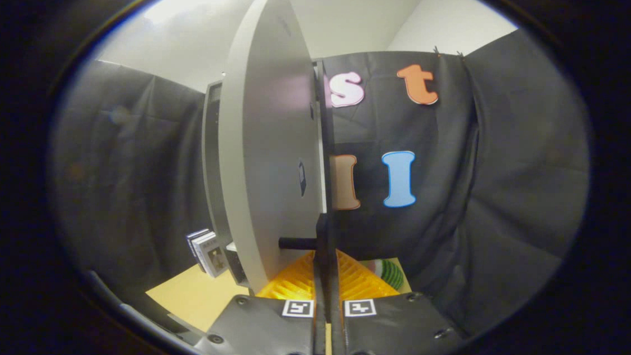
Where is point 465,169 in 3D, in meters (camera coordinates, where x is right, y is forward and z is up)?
(0.661, 0.607, 0.042)

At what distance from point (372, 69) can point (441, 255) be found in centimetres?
119.2

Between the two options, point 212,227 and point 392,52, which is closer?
point 392,52

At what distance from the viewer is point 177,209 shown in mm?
853

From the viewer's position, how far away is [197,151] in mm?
1014

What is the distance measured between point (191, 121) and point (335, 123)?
36.57 inches

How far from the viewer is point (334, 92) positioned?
831mm

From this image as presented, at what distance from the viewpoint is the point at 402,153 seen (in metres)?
0.759

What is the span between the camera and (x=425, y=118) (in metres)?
0.687

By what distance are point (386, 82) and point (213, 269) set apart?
133.2cm

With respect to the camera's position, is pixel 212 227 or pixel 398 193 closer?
pixel 398 193

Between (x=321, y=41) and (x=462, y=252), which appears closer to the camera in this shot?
(x=462, y=252)

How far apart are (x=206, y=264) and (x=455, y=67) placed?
1.582m

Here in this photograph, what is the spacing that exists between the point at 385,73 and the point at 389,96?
151 millimetres

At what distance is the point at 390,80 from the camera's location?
713 millimetres

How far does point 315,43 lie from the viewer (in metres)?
1.227

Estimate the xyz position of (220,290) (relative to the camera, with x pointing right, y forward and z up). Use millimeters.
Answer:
(-439, 585, -578)

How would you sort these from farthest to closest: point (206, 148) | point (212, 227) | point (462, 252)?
point (212, 227) → point (462, 252) → point (206, 148)

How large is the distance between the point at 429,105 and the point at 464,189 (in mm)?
473

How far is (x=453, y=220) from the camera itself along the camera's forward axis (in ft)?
2.244

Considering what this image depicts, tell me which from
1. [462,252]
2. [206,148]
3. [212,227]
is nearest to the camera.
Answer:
[206,148]

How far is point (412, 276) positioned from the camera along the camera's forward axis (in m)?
0.837

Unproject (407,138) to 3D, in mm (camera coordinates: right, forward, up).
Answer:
(416, 738, 204)
